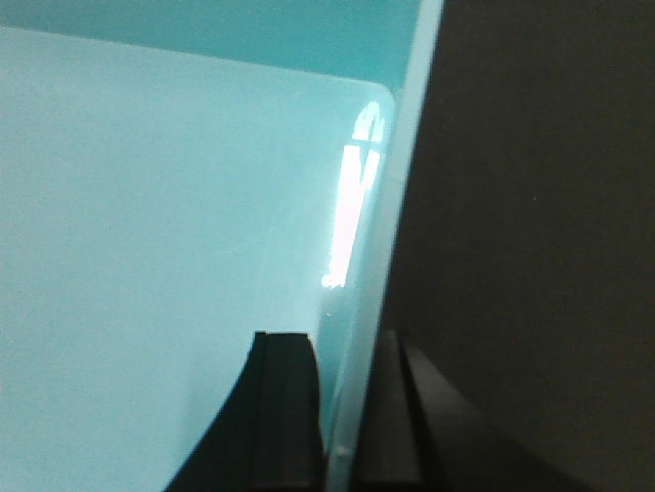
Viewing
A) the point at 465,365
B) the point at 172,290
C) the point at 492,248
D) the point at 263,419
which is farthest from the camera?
the point at 492,248

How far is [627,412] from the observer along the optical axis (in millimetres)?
377

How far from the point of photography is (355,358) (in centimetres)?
9.6

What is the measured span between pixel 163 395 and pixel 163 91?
0.117m

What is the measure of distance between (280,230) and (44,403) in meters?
0.108

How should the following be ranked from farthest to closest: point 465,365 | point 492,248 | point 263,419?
point 492,248
point 465,365
point 263,419

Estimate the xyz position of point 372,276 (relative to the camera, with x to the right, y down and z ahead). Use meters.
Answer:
(0.011, 0.012, 0.128)

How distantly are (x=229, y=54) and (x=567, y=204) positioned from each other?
0.348 m

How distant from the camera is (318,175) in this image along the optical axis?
0.203 m

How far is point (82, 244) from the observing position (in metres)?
0.193

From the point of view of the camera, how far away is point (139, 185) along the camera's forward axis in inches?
7.59

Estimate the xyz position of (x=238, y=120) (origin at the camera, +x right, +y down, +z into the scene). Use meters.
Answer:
(-0.035, -0.043, 0.199)

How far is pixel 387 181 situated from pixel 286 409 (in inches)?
2.47

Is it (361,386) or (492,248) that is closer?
(361,386)

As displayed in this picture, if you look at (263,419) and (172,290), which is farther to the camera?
(172,290)

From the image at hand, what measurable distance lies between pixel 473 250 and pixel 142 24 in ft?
0.919

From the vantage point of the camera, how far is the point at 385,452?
0.254ft

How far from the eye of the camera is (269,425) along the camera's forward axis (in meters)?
0.078

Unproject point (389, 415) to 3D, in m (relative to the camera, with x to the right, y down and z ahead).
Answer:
(0.010, 0.031, 0.084)

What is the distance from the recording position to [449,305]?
0.355 m

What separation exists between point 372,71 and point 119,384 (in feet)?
0.502

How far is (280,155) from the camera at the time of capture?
0.198 meters

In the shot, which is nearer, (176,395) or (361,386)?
(361,386)
